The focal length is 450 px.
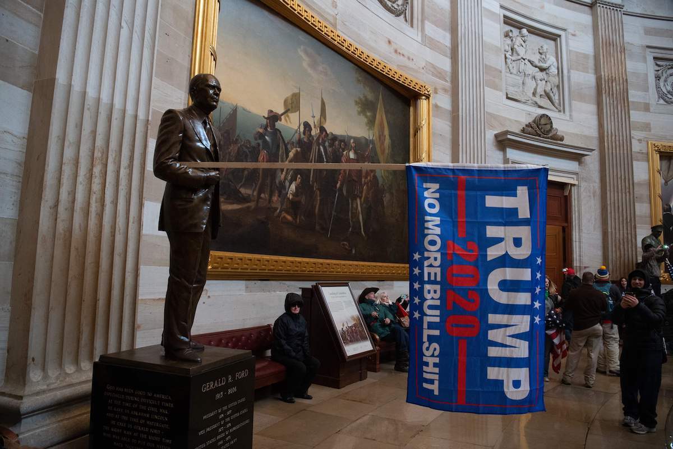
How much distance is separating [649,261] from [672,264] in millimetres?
995

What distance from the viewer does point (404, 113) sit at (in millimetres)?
9898

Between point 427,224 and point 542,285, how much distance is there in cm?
76

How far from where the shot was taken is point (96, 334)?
3.77m

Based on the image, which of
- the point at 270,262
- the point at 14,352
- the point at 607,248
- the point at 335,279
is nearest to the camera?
the point at 14,352

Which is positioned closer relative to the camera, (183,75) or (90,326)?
(90,326)

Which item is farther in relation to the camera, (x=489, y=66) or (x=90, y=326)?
(x=489, y=66)

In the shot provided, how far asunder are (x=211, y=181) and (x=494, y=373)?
2.21 metres

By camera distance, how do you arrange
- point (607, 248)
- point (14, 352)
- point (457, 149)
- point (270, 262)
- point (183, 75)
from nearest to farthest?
point (14, 352) < point (183, 75) < point (270, 262) < point (457, 149) < point (607, 248)

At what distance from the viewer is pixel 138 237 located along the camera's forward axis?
4113 millimetres

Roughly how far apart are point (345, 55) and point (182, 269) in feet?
20.4

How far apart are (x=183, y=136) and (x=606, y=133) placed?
45.3 ft

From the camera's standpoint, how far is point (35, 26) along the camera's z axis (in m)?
3.73

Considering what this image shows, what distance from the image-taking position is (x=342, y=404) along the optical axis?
537 centimetres

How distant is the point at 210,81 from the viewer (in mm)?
3244

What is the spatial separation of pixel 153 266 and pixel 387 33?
721 cm

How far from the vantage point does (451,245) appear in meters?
2.69

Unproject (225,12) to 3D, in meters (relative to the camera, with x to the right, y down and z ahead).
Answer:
(-1.47, -2.82, 5.93)

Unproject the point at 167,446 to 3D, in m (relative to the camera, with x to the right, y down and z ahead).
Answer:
(-1.06, 1.39, 2.78)

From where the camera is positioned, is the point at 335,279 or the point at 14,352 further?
the point at 335,279

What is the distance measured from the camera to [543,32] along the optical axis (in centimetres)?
1354

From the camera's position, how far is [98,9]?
3934mm

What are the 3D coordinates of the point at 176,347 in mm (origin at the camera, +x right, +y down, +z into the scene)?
(-1099, 848, 3066)
